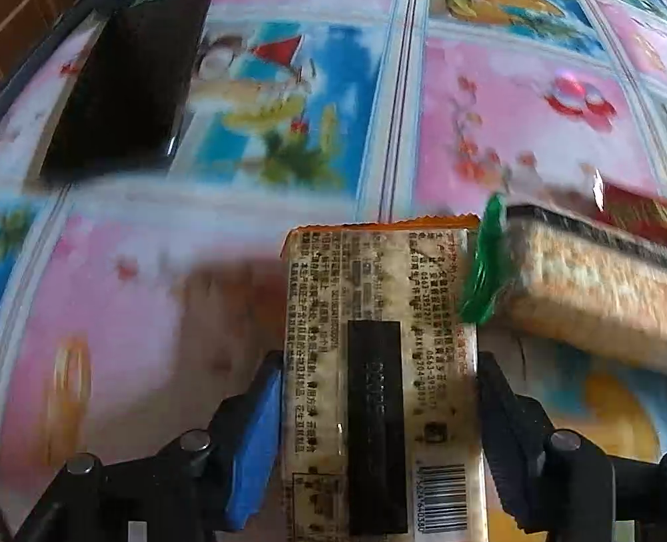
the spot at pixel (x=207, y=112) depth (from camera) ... 18.0 cm.
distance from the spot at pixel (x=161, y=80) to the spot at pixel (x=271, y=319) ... 13.9 cm.
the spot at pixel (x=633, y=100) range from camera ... 18.5 cm.
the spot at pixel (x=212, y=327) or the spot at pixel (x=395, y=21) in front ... The spot at pixel (x=212, y=327).
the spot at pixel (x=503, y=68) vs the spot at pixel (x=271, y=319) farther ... The spot at pixel (x=503, y=68).
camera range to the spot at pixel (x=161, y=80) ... 18.2 cm.
